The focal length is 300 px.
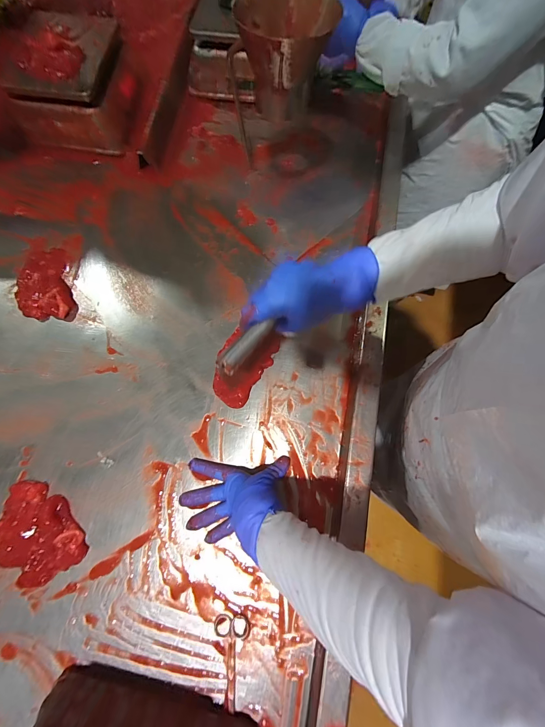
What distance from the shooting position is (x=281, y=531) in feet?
1.061

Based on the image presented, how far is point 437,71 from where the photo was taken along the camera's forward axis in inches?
18.33

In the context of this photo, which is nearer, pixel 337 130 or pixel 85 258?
pixel 85 258

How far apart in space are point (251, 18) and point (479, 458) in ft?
1.975

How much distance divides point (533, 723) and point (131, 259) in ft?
2.428

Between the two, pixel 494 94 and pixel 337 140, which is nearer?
pixel 494 94

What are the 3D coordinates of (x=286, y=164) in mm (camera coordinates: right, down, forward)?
(31, -432, 658)

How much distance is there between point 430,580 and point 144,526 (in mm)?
1077

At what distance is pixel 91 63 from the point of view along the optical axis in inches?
23.31

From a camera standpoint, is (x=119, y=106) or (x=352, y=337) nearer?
(x=352, y=337)

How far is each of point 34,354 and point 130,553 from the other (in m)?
0.399

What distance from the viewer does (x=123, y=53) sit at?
651mm

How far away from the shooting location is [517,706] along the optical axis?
0.145 m

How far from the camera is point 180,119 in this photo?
2.302 feet

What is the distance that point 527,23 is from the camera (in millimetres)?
405

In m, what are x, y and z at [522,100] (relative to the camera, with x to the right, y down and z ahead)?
(0.439, -0.460, 0.538)

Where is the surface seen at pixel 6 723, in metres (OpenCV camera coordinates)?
(-0.374, 0.505, 0.423)

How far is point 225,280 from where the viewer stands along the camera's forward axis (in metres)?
0.599

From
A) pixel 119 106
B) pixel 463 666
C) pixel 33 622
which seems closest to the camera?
pixel 463 666

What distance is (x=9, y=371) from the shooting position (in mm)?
557

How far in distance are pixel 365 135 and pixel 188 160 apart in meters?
0.402

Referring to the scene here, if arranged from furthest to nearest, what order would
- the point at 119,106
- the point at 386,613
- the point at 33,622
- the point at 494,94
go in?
the point at 119,106
the point at 494,94
the point at 33,622
the point at 386,613

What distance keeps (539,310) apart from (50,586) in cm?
67.9
